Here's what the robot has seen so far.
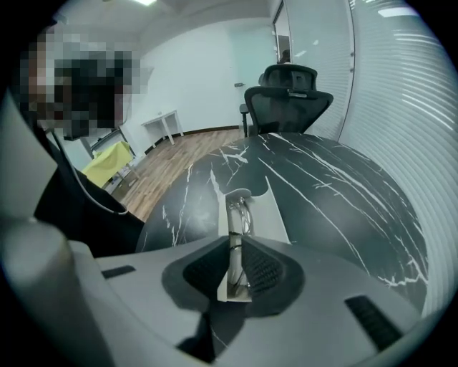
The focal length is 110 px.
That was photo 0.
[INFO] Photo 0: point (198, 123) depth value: 239 cm
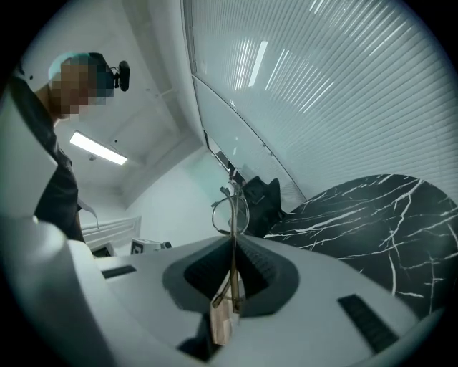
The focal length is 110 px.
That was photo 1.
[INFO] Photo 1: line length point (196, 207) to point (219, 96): 235 cm
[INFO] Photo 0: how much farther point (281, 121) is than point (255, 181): 39 cm
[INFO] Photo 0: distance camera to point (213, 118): 227 cm
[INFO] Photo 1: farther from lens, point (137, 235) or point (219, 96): point (137, 235)
